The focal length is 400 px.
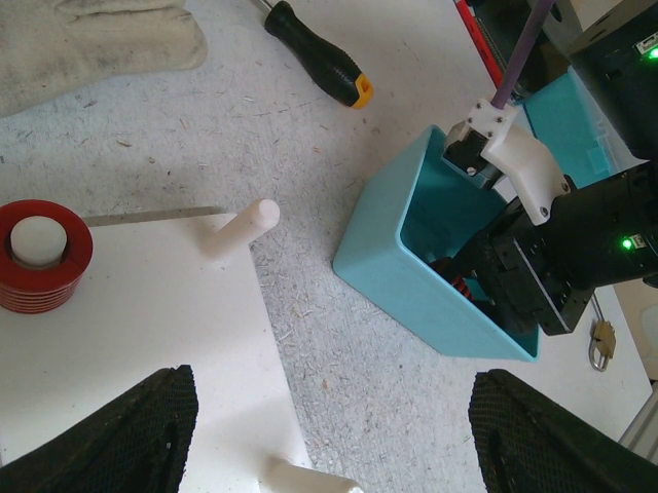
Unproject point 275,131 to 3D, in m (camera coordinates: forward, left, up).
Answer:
(0.283, 0.043, 0.084)

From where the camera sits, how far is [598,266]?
0.213 metres

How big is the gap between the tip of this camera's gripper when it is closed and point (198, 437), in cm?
12.1

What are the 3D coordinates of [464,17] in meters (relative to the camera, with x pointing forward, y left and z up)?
(0.534, -0.173, 0.315)

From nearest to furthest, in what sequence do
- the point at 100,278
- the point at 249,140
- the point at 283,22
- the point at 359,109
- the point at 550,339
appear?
the point at 100,278, the point at 249,140, the point at 283,22, the point at 359,109, the point at 550,339

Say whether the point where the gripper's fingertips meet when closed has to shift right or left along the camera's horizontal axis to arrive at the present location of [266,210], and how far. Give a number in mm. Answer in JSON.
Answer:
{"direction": "left", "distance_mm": 29}

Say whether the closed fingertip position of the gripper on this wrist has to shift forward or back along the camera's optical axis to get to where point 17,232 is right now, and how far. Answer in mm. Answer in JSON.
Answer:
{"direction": "forward", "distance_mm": 21}

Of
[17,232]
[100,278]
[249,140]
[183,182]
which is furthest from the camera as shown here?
[249,140]

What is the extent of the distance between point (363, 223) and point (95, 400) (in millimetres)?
180

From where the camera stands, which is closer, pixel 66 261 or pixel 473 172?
pixel 66 261

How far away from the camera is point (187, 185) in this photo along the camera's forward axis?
23.1cm

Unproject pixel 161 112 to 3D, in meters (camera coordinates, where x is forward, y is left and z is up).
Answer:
(0.234, 0.102, 0.082)

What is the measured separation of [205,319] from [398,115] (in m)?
0.272

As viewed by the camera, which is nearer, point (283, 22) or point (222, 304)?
point (222, 304)

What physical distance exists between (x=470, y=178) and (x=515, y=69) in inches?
2.49

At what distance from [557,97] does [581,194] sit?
406 mm

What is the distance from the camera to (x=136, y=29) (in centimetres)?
21.5

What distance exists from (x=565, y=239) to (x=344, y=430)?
0.172 metres

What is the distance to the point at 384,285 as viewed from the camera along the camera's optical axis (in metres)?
0.260

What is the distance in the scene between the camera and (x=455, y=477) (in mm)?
294

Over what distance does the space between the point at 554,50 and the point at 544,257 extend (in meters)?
0.523

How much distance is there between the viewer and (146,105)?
0.753 ft

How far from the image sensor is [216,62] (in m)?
0.269

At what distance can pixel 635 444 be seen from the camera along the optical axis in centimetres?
48.2

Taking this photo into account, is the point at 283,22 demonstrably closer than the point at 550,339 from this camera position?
Yes

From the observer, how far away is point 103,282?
0.179 metres

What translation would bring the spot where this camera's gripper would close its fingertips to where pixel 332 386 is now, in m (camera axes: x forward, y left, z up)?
(0.156, 0.003, -0.051)
